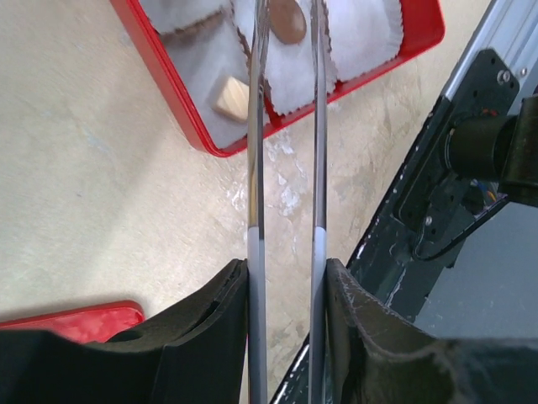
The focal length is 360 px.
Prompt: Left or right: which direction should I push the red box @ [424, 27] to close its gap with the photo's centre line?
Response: left

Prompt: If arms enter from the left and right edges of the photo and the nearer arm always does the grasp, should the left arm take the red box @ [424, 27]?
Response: no

